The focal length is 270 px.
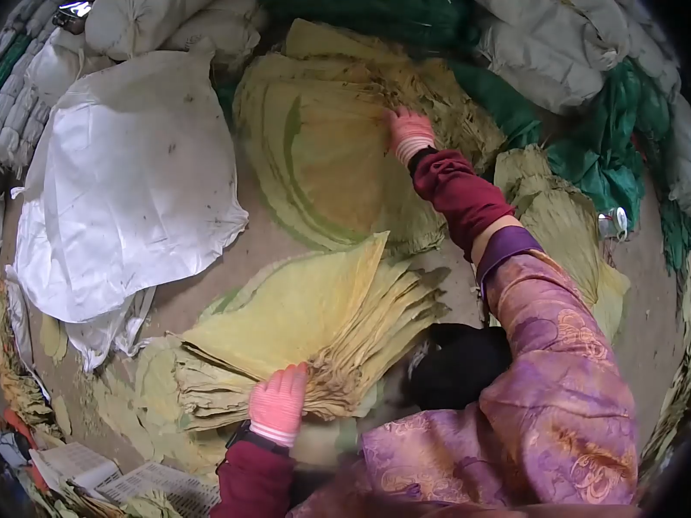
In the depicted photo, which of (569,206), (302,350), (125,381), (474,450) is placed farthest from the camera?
(125,381)

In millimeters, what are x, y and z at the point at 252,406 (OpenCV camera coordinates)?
(-133, 218, 332)

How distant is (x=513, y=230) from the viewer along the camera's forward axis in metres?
0.276

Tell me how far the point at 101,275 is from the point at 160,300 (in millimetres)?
233

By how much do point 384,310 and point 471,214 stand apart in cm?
21.5

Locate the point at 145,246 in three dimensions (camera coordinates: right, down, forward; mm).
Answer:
(-537, -31, 570)

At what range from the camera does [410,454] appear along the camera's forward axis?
0.601ft

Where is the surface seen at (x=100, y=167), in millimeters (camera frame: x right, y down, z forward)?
(-739, -279, 514)

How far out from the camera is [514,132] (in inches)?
23.08

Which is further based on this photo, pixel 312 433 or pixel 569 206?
pixel 569 206

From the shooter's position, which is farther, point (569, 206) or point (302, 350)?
point (569, 206)

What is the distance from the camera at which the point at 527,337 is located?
18.7cm

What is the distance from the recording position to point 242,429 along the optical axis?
336 mm

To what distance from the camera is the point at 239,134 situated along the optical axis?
0.628 m

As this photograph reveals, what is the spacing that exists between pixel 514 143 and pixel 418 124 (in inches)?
14.78

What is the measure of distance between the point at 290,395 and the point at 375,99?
1.801 feet

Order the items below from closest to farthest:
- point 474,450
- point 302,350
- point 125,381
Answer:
point 474,450, point 302,350, point 125,381

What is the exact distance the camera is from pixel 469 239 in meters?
0.337

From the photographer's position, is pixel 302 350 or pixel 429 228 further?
pixel 429 228

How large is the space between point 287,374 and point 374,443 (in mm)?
204

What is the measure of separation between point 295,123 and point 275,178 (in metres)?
0.153

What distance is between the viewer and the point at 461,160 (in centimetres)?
37.1

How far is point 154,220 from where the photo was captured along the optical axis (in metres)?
0.587
